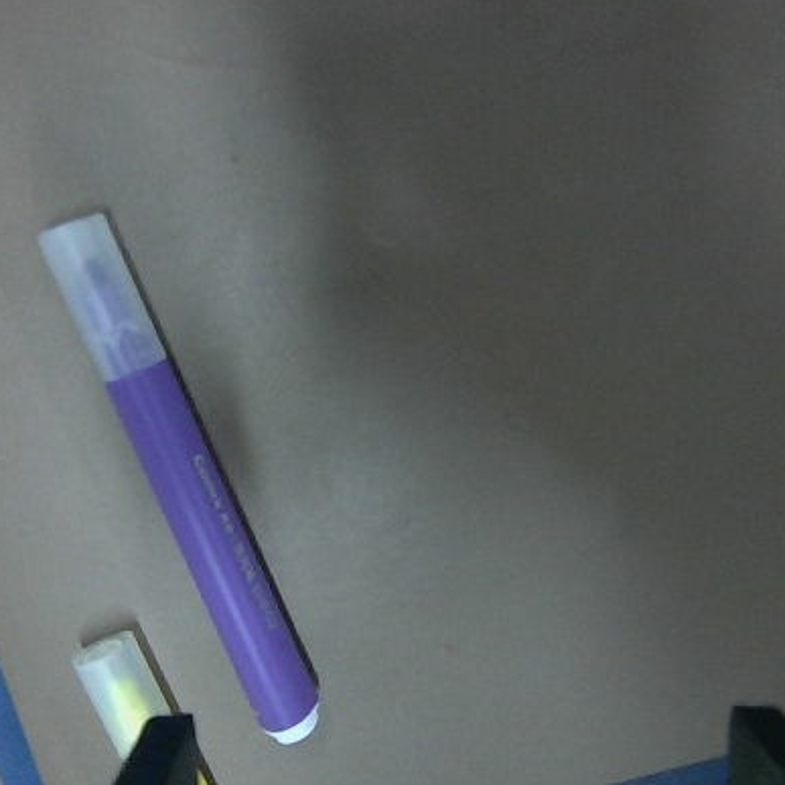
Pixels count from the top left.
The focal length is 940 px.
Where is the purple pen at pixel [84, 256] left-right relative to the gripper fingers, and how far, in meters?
left: 0.077 m
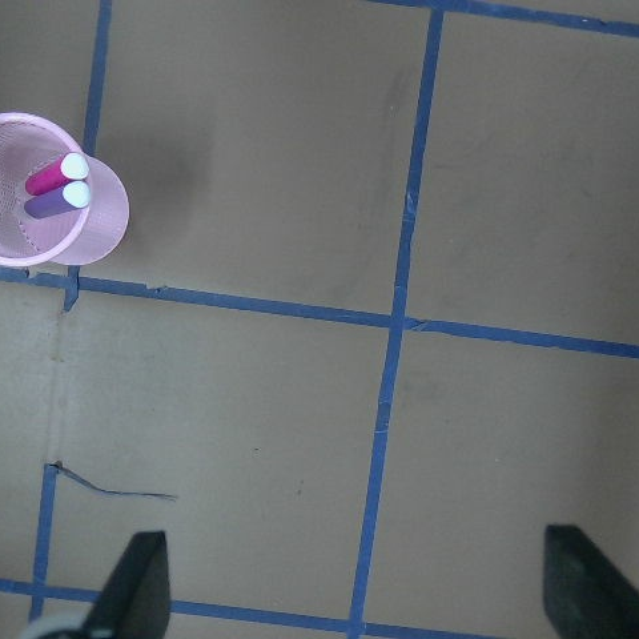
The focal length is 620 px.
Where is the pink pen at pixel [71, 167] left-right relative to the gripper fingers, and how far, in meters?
left: 0.149 m
